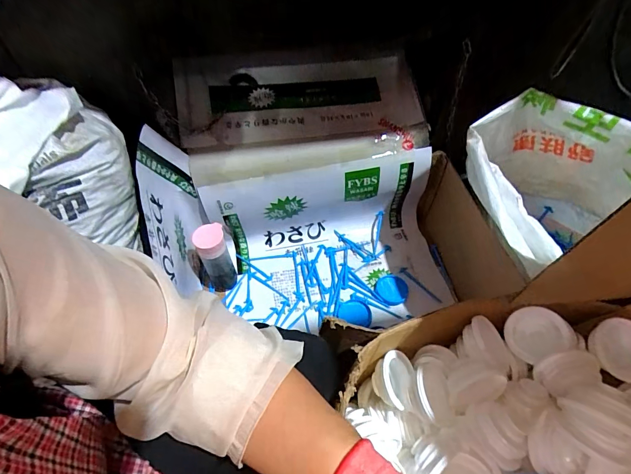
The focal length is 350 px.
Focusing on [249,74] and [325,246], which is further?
[325,246]

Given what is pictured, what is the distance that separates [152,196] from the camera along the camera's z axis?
646mm

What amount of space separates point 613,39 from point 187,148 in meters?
0.913

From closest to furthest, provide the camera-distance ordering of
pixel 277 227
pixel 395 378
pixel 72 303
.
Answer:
pixel 72 303
pixel 395 378
pixel 277 227

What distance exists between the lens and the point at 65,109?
0.488 meters

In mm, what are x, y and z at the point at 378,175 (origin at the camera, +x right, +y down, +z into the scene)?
(153, -149, 838)

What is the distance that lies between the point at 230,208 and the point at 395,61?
53.4 cm

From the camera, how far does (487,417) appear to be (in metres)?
0.410

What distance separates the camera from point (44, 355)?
0.726 ft

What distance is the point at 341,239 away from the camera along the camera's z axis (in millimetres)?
952

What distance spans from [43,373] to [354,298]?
0.680 m

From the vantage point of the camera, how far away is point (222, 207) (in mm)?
803

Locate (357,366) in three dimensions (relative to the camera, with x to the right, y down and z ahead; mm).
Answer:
(48, 149, 399)

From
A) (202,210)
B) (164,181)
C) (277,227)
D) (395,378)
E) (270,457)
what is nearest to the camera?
(270,457)

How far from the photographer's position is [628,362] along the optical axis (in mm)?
427

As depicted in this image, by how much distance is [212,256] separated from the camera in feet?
2.406

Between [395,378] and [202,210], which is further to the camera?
[202,210]

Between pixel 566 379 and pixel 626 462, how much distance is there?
0.096 m

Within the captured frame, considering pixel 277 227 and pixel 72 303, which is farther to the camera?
pixel 277 227

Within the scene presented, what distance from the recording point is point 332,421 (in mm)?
268

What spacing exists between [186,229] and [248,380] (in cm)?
57.9

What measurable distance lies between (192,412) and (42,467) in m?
0.096

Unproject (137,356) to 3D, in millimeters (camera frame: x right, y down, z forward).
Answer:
(-135, 90, 263)
